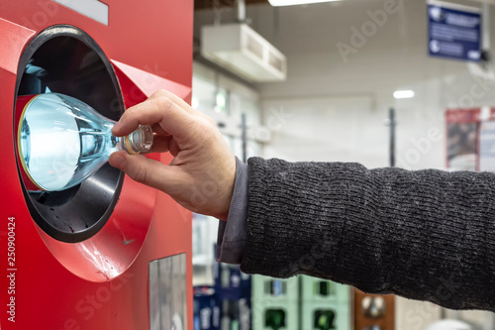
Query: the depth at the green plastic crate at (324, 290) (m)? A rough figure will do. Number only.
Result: 4.8
